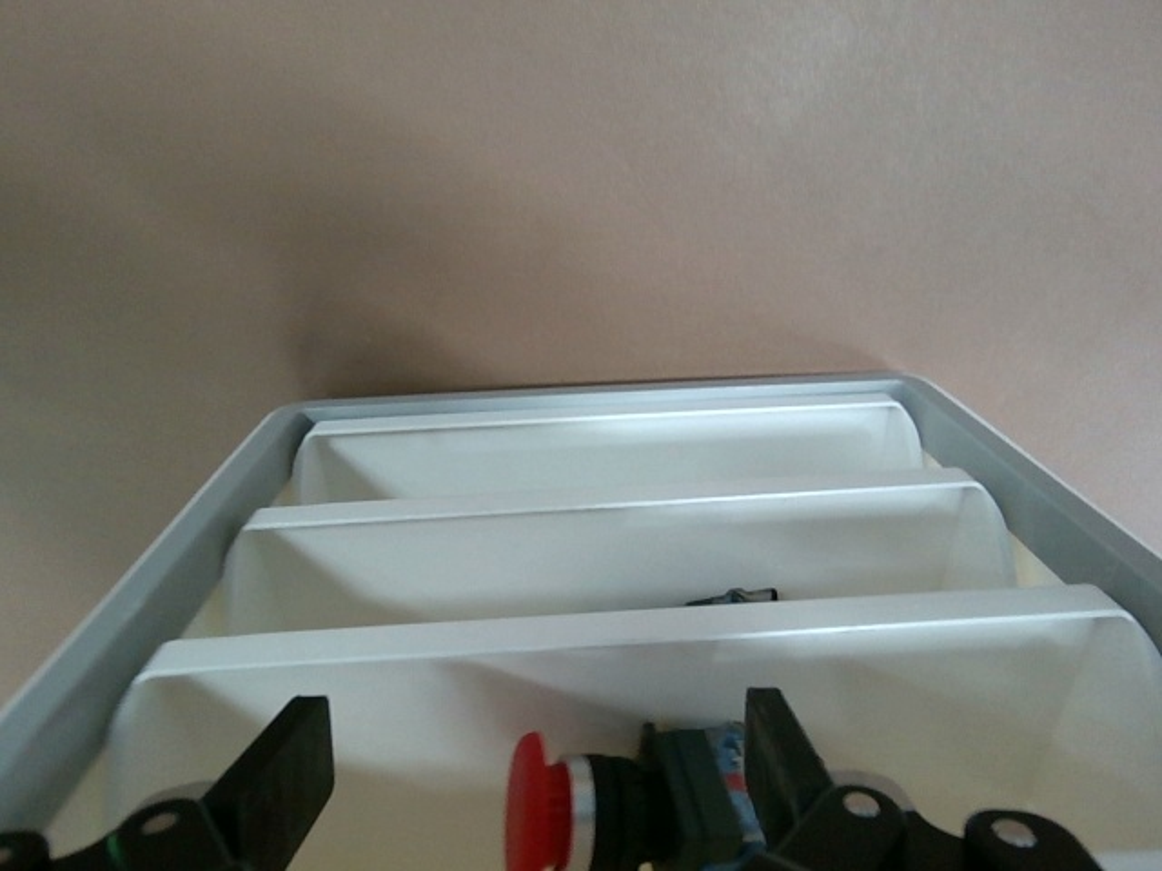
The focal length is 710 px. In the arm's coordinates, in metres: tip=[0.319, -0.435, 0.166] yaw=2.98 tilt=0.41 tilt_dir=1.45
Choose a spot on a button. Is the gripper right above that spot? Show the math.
Button: pixel (600, 806)
Going straight down, the gripper lands at: (543, 669)
Gap right in the image: about 0.013 m
Gap up in the image: about -0.023 m
Image right, in the arm's axes = (cos(yaw), sin(yaw)) = (cos(2.98), sin(2.98)) = (-0.987, 0.161)
Image up, in the arm's axes = (-sin(yaw), cos(yaw)) = (-0.161, -0.987)
Move = gap right * image right + gap up * image up = 0.013 * (-0.987, 0.161) + (-0.023) * (-0.161, -0.987) = (-0.009, 0.025) m
Goal = tip + move = (0.319, -0.435) + (-0.009, 0.025) = (0.310, -0.410) m
Length of the move = sqrt((-0.009)^2 + 0.025^2) = 0.027 m
Lined up (within 0.02 m)? 0.027 >= 0.02, so no
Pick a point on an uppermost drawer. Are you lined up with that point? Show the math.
Uppermost drawer: pixel (638, 637)
Going straight down, the gripper lands at: (543, 669)
Gap right in the image: about 0.024 m
Gap up in the image: about 0.007 m
Image right, in the arm's axes = (cos(yaw), sin(yaw)) = (cos(2.98), sin(2.98)) = (-0.987, 0.161)
Image up, in the arm's axes = (-sin(yaw), cos(yaw)) = (-0.161, -0.987)
Move = gap right * image right + gap up * image up = 0.024 * (-0.987, 0.161) + 0.007 * (-0.161, -0.987) = (-0.025, -0.003) m
Goal = tip + move = (0.319, -0.435) + (-0.025, -0.003) = (0.294, -0.438) m
Length of the move = sqrt((-0.025)^2 + (-0.003)^2) = 0.025 m
Lined up (within 0.02 m)? 0.025 >= 0.02, so no
